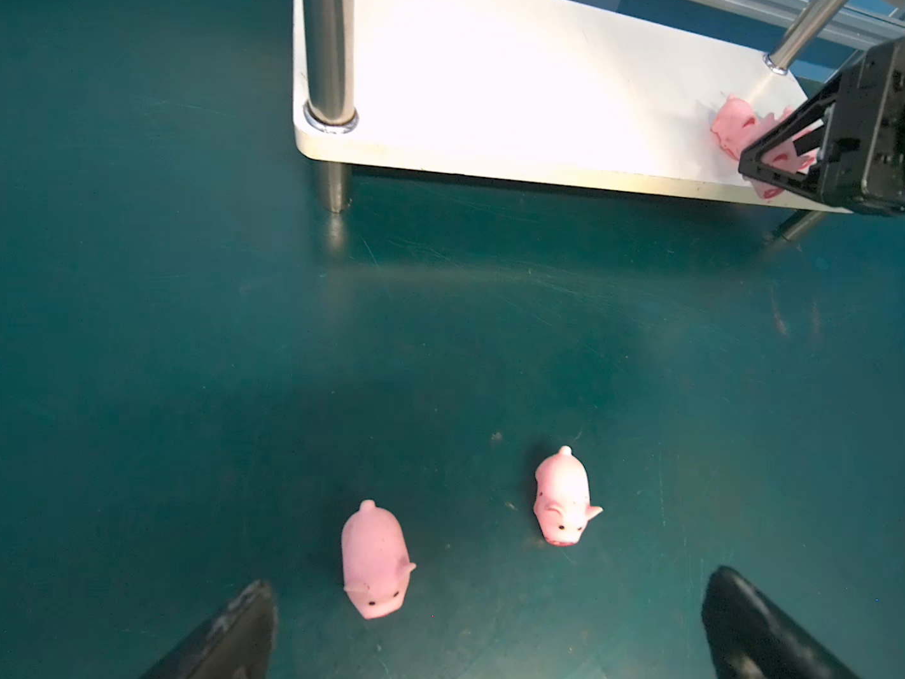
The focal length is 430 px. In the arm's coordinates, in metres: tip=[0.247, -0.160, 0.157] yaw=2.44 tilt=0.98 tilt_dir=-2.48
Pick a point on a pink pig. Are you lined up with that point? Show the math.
Pink pig: pixel (378, 566)
Spot straight below the gripper: (402, 590)
Error right in the image: about -0.012 m
Error up in the image: about 0.010 m
Image right, in the arm's axes = (cos(yaw), sin(yaw)) = (cos(2.44), sin(2.44)) = (-0.764, 0.645)
Image up, in the arm's axes = (-sin(yaw), cos(yaw)) = (-0.645, -0.764)
Move = error right * image right + error up * image up = -0.012 * (-0.764, 0.645) + 0.010 * (-0.645, -0.764) = (0.003, -0.015) m
Target = tip + move = (0.247, -0.160) + (0.003, -0.015) = (0.250, -0.175) m
Length of the move = sqrt(0.003^2 + (-0.015)^2) = 0.015 m
Lined up (within 0.02 m)? 0.015 < 0.02, so yes
